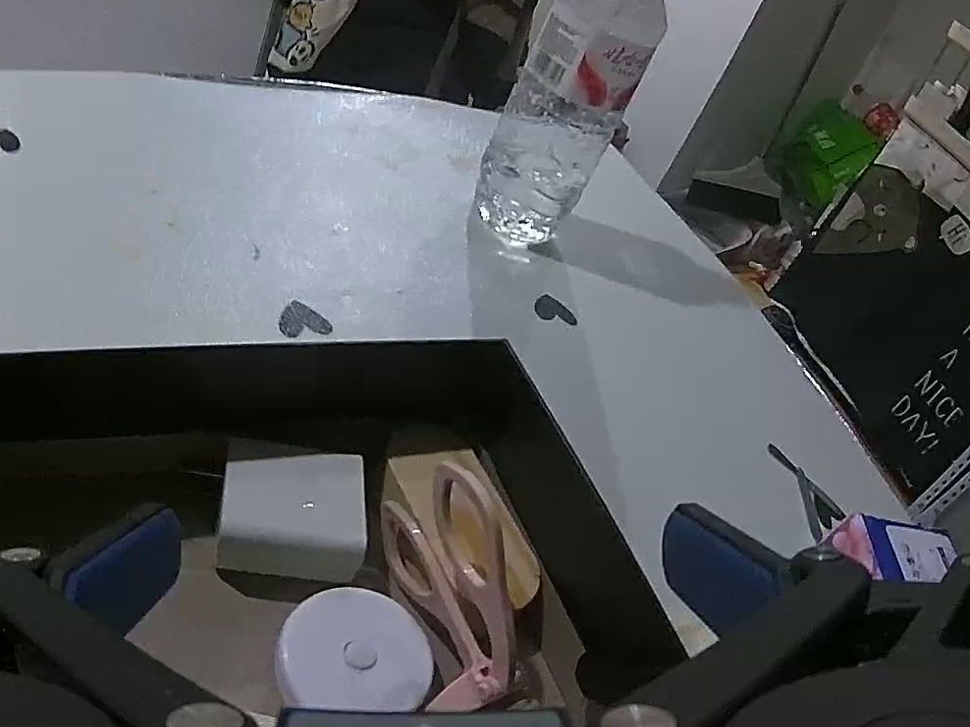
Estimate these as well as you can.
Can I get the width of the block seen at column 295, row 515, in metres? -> 0.050
